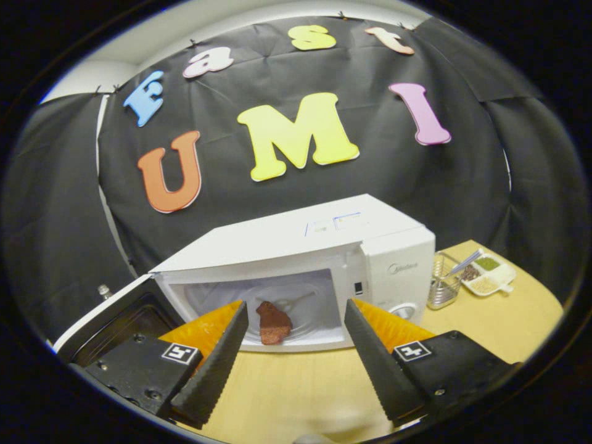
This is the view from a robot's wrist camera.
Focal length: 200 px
**Question:** I need to know which is nearer the camera, the food located at <273, 322> or the microwave located at <324, 237>.
**Answer:** the microwave

**Question:** Would you say the surface at <383, 129> sits under 26 centimeters away from the camera? (yes/no)
**Answer:** no

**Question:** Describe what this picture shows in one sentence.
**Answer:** A two-fingered gripper faces an open white microwave with a reddish-brown item inside, on a light wooden table in front of a black curtain with colorful letters spelling "Fast UMI".

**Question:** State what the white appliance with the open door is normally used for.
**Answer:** It is normally used for heating or cooking food.

